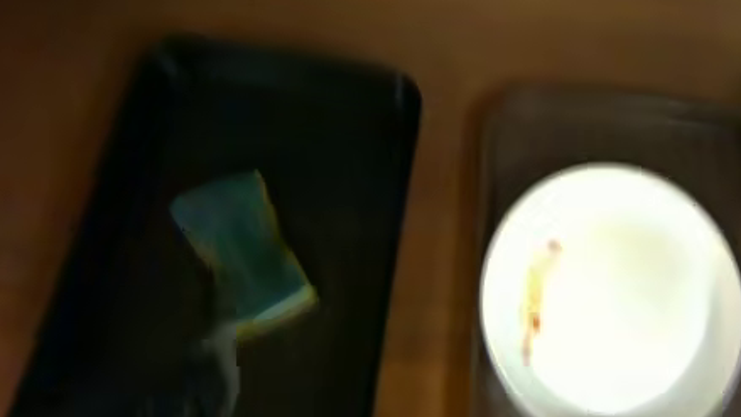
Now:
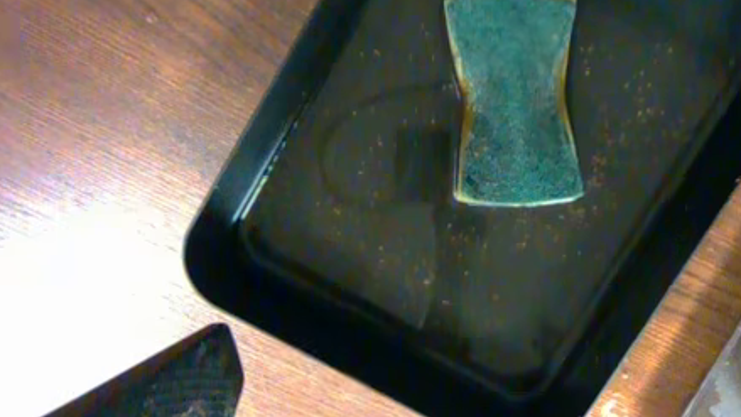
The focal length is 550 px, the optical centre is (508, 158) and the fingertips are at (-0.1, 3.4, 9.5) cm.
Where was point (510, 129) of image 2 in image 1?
[239, 268]
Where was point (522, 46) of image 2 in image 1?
[229, 213]
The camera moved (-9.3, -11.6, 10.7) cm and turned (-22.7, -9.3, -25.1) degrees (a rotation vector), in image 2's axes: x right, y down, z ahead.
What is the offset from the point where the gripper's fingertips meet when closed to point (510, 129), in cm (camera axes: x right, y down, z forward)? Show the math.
Match in image 1: (239, 268)
Lens distortion: small
Without the rotation = (239, 268) rotated by (22.7, 9.3, 25.1) degrees = (360, -50)
Parallax in y = -50 - 129 = -179 px
Pixels from centre = -50 - 158 = -208 px
Depth = (focal length × move down - pixels from centre × move ahead) / parallax = (550 × (-11.6) - (-208) × 10.7) / (-179) = (-6380 - (-2225.6)) / (-179) = -4154.4 / (-179) = 23.2 cm
Right of the camera = (x - centre x) × depth / focal length = (510 - 508) × 23.2 / 550 = 0.1 cm
Down from the camera = (y - centre y) × depth / focal length = (129 - 158) × 23.2 / 550 = -1.2 cm
From the fingertips = (right, down, depth) - fingertips = (0.1, -1.2, 23.2) - (-0.1, 3.4, 9.5) = (0.2, -4.6, 13.7) cm
Between the fingers? no
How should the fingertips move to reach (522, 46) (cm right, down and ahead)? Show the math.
Match in image 1: (229, 213)
Lens distortion: small
Without the rotation = (229, 213) rotated by (22.7, 9.3, 25.1) degrees = (366, -109)
Parallax in x = 366 - 522 = -156 px
Pixels from centre = 366 - 508 = -142 px
Depth = (focal length × move right - pixels from centre × move ahead) / parallax = (550 × (-9.3) - (-142) × 10.7) / (-156) = (-5115 - (-1519.4)) / (-156) = -3595.6 / (-156) = 23.0 cm
Right of the camera = (x - centre x) × depth / focal length = (522 - 508) × 23.0 / 550 = 0.6 cm
Down from the camera = (y - centre y) × depth / focal length = (46 - 158) × 23.0 / 550 = -4.7 cm
From the fingertips = (right, down, depth) - fingertips = (0.6, -4.7, 23.0) - (-0.1, 3.4, 9.5) = (0.7, -8.1, 13.5) cm
Between the fingers? no
